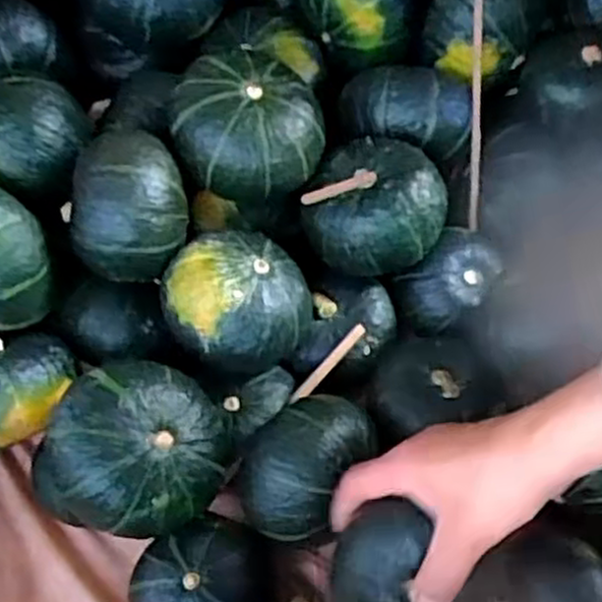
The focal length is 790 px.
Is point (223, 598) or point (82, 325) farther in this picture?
point (82, 325)

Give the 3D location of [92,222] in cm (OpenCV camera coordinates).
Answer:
(-12.0, -4.4, 48.3)

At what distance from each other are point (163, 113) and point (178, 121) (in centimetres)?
3.5

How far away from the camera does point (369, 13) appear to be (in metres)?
0.575

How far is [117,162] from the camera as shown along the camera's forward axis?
0.487 metres

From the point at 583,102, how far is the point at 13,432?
1.465ft

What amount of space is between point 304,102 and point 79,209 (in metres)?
0.153

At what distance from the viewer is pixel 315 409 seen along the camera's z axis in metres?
0.478

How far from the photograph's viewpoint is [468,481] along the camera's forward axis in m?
0.376

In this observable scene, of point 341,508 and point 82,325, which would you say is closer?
point 341,508

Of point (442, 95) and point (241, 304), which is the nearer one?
point (241, 304)

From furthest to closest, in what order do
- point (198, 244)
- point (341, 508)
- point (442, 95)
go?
point (442, 95)
point (198, 244)
point (341, 508)

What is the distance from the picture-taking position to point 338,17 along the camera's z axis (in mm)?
582

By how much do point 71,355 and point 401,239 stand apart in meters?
0.223

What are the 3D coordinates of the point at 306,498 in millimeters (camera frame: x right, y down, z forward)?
(3, 115, 451)

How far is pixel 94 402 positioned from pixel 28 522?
148 millimetres

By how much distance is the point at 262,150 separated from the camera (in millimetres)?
506

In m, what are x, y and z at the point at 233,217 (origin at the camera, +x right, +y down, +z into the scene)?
(-0.045, -0.056, 0.563)

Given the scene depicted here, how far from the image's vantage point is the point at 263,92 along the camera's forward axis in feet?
1.666

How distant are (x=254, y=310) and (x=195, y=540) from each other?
0.461 feet

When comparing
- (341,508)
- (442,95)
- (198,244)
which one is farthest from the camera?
(442,95)

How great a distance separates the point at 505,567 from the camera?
422mm

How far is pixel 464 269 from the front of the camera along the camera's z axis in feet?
1.812
